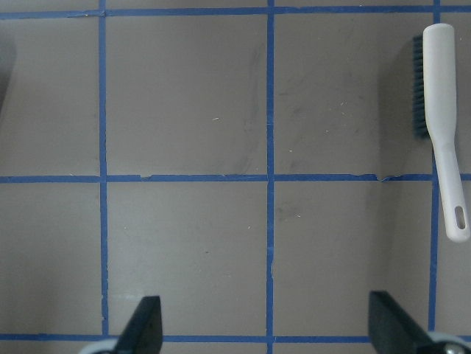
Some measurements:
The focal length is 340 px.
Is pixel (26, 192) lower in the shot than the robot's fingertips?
no

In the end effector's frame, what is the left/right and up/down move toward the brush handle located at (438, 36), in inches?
9.5in to the right; 8.2in up

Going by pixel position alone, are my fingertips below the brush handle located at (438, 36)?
yes

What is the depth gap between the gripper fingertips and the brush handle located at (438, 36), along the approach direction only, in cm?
about 29.7cm

